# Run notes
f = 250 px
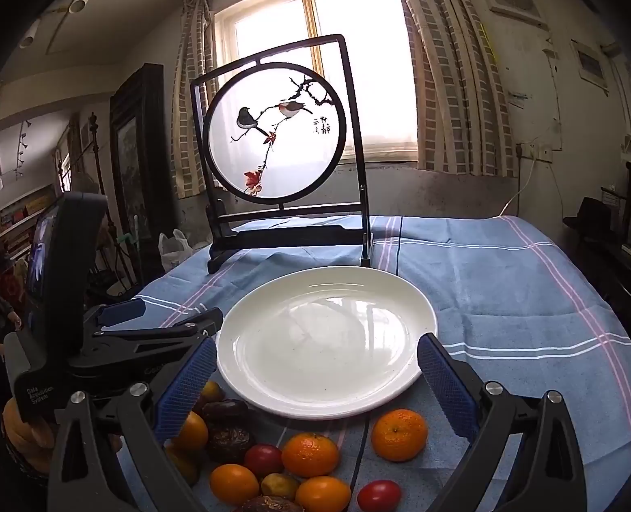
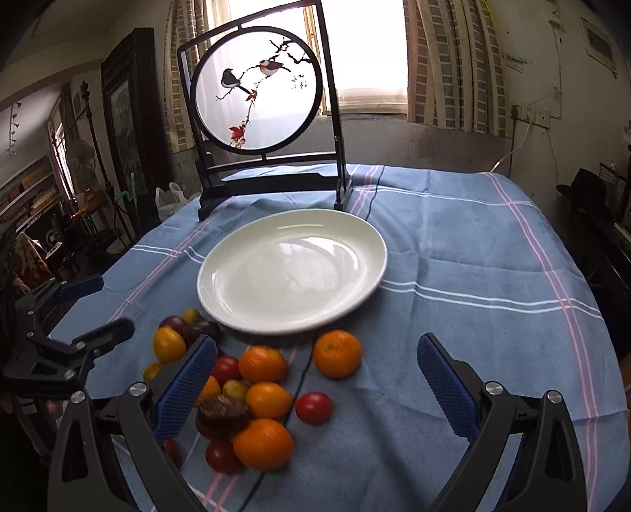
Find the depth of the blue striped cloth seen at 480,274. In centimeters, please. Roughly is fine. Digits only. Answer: 29
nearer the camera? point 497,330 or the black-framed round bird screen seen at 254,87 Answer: point 497,330
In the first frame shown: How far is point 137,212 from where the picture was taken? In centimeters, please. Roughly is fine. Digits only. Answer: 142
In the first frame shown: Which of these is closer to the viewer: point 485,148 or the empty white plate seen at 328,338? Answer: empty white plate seen at 328,338
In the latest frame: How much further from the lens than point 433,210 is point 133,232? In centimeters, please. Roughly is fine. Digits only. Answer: 128
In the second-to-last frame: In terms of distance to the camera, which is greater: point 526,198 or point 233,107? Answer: point 526,198
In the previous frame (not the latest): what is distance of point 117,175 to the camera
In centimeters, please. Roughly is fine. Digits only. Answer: 139
